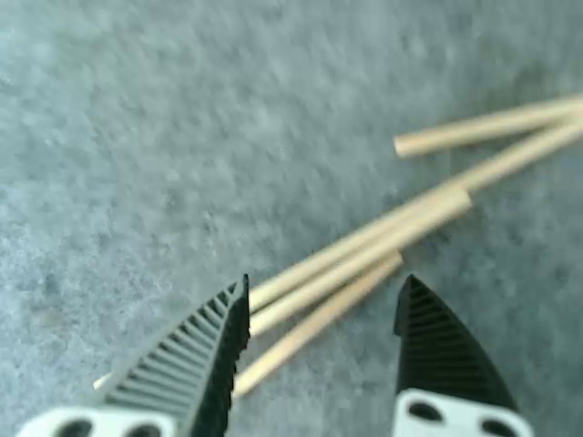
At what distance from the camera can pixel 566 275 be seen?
13.4 cm

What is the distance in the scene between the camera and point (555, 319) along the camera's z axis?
0.440 ft

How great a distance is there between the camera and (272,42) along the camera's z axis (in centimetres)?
15.1

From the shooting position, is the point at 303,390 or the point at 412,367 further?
the point at 303,390

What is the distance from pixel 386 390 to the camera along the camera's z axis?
14.1cm

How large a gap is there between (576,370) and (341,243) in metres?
0.086

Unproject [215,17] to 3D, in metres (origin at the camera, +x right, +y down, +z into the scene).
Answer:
(-0.028, -0.076, 0.155)

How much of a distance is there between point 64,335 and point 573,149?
0.193 meters

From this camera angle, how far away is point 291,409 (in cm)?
14.6

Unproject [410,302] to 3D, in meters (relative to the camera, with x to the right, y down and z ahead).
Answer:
(0.032, 0.022, 0.110)

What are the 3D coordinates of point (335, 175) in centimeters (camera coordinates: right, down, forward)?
(1.6, -1.6, 14.5)

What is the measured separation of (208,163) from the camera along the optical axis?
152mm

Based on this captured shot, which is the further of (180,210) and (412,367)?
(180,210)

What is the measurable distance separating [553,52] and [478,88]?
0.027 meters

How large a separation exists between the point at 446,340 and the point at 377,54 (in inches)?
3.92

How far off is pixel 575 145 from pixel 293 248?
9.9 centimetres

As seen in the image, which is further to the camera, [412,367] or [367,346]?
[367,346]

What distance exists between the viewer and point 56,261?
160mm

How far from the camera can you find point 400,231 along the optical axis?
0.138 m

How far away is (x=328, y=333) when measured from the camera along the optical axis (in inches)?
5.69

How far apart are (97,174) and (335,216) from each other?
9.3cm
